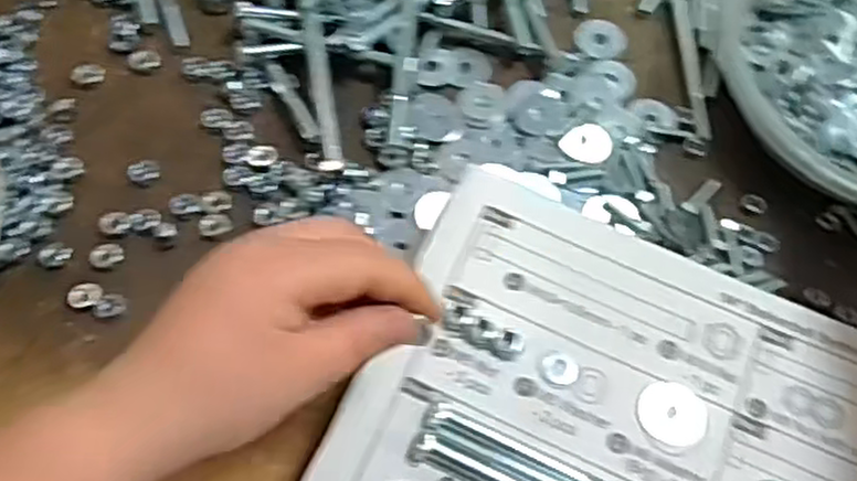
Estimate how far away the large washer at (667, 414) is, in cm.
36.8
